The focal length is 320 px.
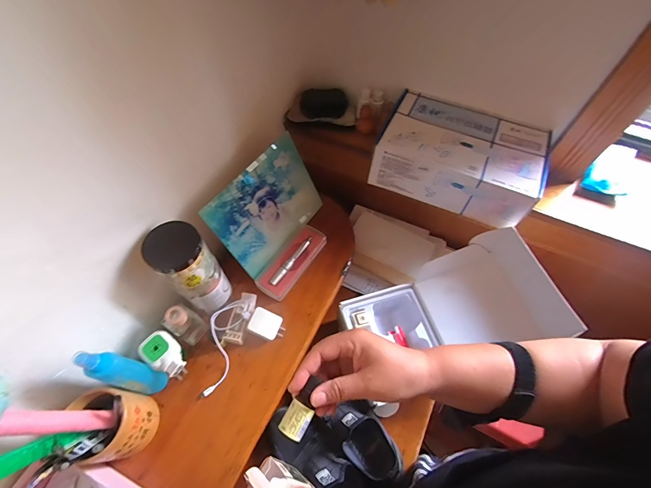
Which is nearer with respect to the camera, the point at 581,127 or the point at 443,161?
the point at 443,161

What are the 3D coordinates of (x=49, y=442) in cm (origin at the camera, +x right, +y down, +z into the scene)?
(-34.6, 24.9, 40.2)

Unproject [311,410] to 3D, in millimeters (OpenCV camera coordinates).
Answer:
(-14, 165, 318)

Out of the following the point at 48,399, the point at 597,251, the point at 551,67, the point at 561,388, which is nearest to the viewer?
the point at 561,388

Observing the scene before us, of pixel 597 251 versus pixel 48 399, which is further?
pixel 597 251

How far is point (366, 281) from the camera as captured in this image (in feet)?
2.69

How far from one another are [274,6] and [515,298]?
0.87 metres

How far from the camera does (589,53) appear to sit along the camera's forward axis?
0.45m

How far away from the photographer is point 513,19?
44.5 cm

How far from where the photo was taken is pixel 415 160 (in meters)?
0.62

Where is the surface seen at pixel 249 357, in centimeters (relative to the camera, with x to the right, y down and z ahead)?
(-14.4, 21.4, 60.6)

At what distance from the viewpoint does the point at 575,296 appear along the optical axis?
82.7cm

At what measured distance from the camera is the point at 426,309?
68.1cm

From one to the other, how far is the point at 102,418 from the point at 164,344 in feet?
0.40

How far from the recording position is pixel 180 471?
51.1 cm

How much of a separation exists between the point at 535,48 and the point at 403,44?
0.987ft

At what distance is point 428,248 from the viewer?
2.740 ft

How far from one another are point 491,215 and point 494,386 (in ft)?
1.33

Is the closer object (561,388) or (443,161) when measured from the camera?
(561,388)

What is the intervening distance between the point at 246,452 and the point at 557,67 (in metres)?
0.80

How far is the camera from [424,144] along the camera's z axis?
0.64 meters

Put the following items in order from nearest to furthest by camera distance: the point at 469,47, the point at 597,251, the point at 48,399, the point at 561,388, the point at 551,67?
1. the point at 561,388
2. the point at 48,399
3. the point at 551,67
4. the point at 469,47
5. the point at 597,251

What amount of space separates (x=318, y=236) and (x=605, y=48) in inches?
21.68
